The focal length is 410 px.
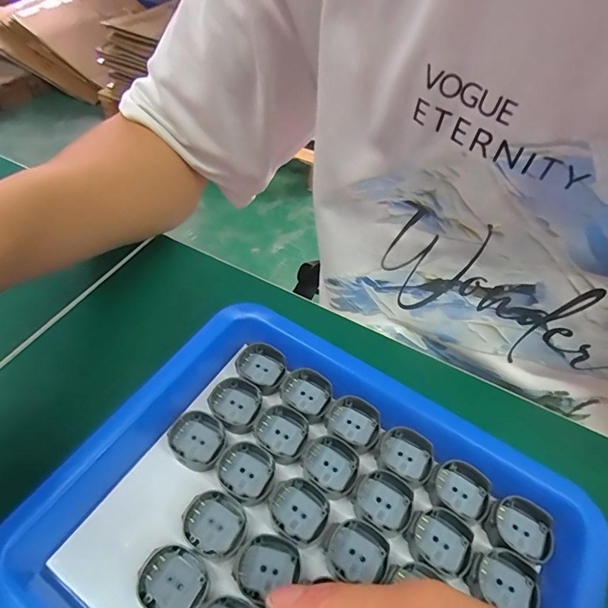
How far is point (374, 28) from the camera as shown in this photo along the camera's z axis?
0.652 ft

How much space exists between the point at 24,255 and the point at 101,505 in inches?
4.91

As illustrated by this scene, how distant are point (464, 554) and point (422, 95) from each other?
0.703 feet

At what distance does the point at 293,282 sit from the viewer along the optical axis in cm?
123.3

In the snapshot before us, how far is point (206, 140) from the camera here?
288 mm

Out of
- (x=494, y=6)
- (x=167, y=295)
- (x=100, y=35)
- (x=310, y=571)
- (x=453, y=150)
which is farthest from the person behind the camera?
(x=100, y=35)

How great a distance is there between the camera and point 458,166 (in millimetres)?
211

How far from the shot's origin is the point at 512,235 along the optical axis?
8.63 inches

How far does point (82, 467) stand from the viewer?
19.0 centimetres

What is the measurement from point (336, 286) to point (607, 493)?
0.635 feet

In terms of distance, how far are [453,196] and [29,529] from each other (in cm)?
25.3

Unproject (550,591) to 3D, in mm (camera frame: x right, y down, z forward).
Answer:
(104, 122, 174)

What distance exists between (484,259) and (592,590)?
159 mm

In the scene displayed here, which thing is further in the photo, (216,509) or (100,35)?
(100,35)

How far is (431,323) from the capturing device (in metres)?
0.272

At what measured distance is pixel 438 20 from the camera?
17.8cm

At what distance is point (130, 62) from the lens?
1775 mm

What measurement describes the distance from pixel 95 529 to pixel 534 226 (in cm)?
25.7

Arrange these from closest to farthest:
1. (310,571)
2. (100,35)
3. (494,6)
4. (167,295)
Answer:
(494,6) < (310,571) < (167,295) < (100,35)

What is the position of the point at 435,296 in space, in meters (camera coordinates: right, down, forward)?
(0.085, -0.005, 0.267)

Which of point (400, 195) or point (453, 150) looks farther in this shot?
point (400, 195)

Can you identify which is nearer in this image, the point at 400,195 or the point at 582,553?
the point at 582,553

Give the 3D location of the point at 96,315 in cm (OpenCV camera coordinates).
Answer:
(-13.8, 0.7, 27.3)
